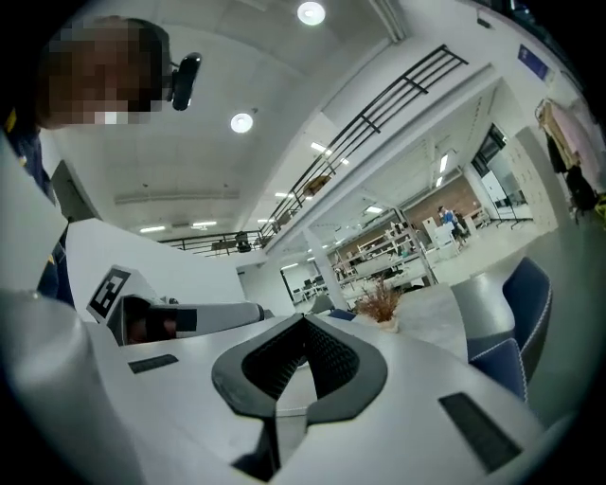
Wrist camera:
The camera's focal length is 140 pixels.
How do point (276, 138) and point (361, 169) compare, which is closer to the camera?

Point (361, 169)

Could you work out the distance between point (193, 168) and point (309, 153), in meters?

4.06 m

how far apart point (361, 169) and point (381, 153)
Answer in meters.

0.47 m

